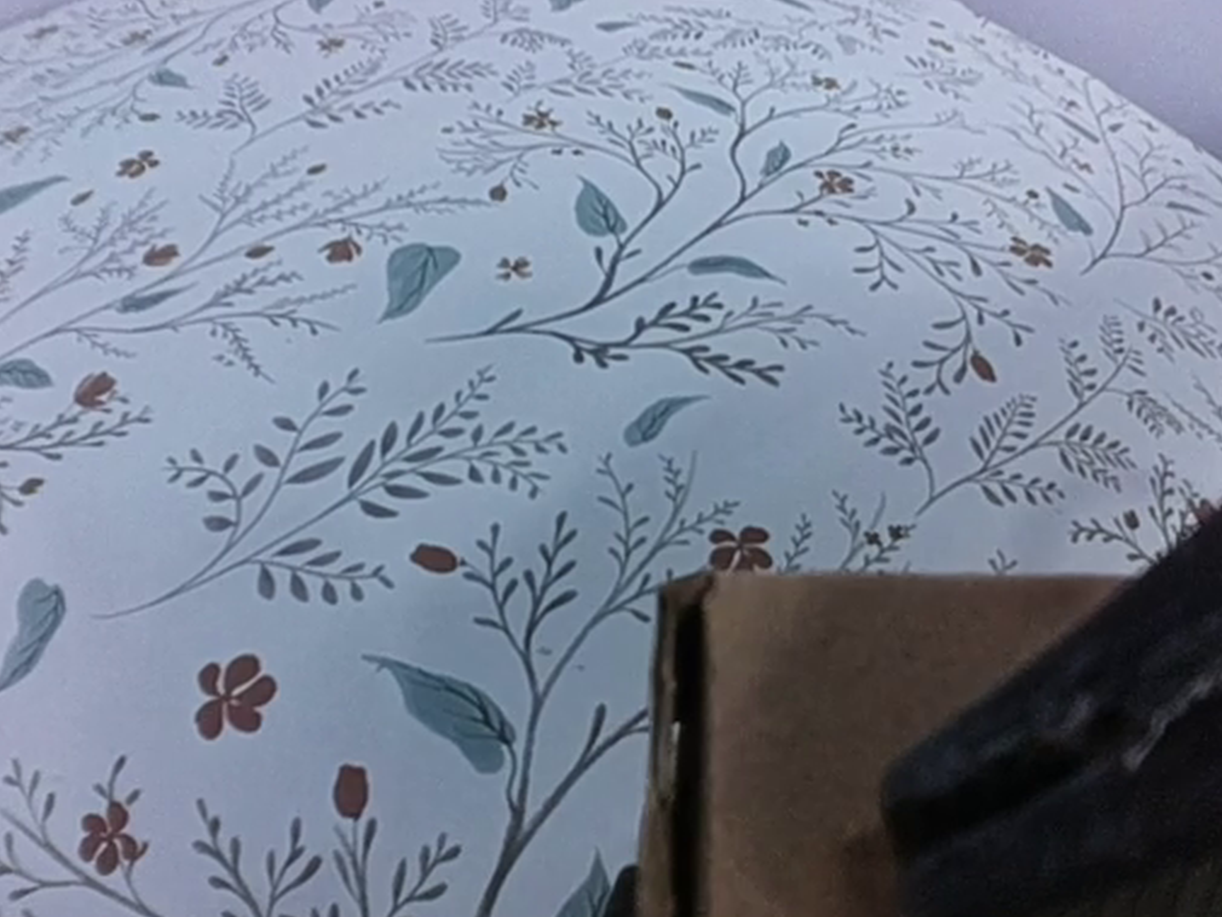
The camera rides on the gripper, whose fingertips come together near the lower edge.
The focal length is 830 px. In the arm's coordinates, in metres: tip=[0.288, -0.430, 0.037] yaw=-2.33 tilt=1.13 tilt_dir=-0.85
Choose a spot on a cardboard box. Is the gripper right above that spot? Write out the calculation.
Cardboard box: pixel (797, 683)
Going straight down, the gripper lands at: (682, 903)
Error right in the picture: about -0.001 m
Error up in the picture: about 0.006 m
Picture right, in the arm's axes = (cos(yaw), sin(yaw)) = (cos(-2.33), sin(-2.33)) = (-0.688, -0.725)
Picture up, in the arm's axes = (-sin(yaw), cos(yaw)) = (0.725, -0.688)
Move = error right * picture right + error up * picture up = -0.001 * (-0.688, -0.725) + 0.006 * (0.725, -0.688) = (0.005, -0.003) m
Goal = tip + move = (0.288, -0.430) + (0.005, -0.003) = (0.293, -0.433) m
Length of the move = sqrt(0.005^2 + (-0.003)^2) = 0.006 m
Lined up (within 0.02 m)? 0.006 < 0.02, so yes
